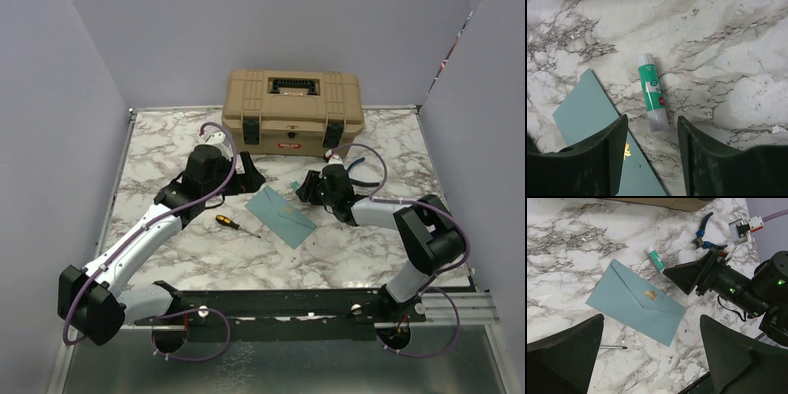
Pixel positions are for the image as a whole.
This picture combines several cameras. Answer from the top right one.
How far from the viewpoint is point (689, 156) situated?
0.096m

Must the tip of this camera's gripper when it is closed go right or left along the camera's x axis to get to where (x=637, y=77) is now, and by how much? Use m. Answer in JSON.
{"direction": "left", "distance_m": 0.019}

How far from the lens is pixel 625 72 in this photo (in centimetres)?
19.9

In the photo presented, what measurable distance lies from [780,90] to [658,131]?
0.121m

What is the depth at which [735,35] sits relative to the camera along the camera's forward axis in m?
0.148

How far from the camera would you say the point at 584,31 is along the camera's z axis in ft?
0.754

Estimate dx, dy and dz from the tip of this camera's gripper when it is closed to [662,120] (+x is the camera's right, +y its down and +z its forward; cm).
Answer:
(0.9, 0.1, 1.4)

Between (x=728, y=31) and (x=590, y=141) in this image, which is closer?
(x=590, y=141)

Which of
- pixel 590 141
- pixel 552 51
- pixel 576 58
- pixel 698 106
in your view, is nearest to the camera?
pixel 590 141

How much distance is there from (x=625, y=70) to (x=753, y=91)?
5.58 inches

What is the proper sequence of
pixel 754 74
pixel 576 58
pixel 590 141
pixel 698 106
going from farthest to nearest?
pixel 576 58
pixel 698 106
pixel 754 74
pixel 590 141

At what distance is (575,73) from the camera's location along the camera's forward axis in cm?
23.6

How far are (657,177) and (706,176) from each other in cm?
13.3

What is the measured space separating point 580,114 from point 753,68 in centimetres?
22.1

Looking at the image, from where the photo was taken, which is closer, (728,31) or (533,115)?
(728,31)

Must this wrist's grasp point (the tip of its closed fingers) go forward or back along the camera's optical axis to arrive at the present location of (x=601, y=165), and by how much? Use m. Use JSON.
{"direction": "back", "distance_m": 0.067}

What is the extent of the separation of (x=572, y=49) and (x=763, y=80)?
0.250m

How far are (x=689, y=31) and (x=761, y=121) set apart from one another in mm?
110

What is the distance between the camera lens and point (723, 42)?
15.2cm

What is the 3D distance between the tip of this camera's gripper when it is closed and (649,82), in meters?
0.040

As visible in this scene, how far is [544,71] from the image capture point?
0.268 meters

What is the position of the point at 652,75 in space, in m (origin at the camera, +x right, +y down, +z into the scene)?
(-0.006, -0.024, 0.166)

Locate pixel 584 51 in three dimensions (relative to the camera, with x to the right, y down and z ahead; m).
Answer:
(-0.107, -0.068, 0.229)

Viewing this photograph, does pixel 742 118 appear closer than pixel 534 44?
Yes

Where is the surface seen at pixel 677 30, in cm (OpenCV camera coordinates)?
(2.0, -7.3, 17.1)

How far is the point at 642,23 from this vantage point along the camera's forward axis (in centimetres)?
18.9

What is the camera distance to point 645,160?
0.183 m
